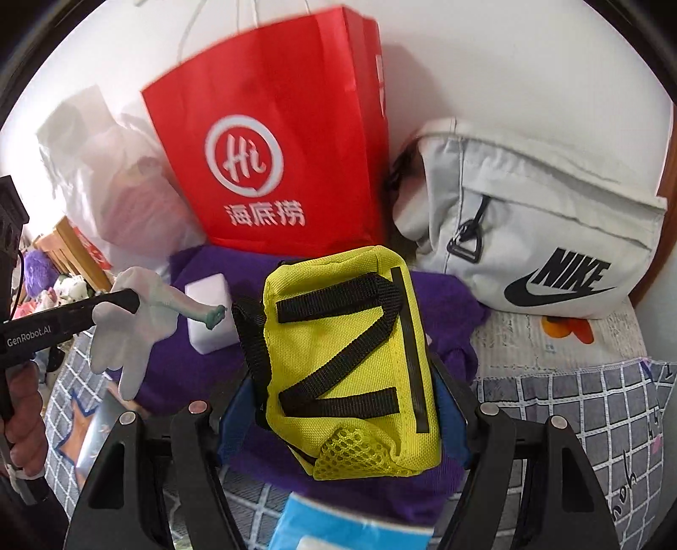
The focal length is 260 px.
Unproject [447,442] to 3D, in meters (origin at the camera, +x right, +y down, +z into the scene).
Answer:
(0.037, 0.056, 0.077)

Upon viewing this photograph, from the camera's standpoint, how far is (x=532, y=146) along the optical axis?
5.82 inches

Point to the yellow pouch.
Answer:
[347,360]

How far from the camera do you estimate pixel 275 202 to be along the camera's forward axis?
0.238m

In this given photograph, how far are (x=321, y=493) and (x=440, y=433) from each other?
0.107 m

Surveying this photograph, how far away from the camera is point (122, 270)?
0.888ft

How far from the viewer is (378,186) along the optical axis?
0.766 feet

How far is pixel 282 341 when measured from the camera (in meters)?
0.116

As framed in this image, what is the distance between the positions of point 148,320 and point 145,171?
26.5 centimetres

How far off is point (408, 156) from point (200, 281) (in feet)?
0.881

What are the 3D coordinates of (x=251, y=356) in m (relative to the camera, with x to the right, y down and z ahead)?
(-0.040, 0.030, 0.106)

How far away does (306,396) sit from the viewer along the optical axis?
100 mm

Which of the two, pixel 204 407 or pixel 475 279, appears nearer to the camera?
pixel 204 407

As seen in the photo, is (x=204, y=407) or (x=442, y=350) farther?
(x=442, y=350)

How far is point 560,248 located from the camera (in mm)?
169

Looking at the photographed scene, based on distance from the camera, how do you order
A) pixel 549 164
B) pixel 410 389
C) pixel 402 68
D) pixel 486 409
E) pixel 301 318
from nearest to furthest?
1. pixel 486 409
2. pixel 410 389
3. pixel 301 318
4. pixel 549 164
5. pixel 402 68

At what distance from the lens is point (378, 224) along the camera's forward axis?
25.6 centimetres

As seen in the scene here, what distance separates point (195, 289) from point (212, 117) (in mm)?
184
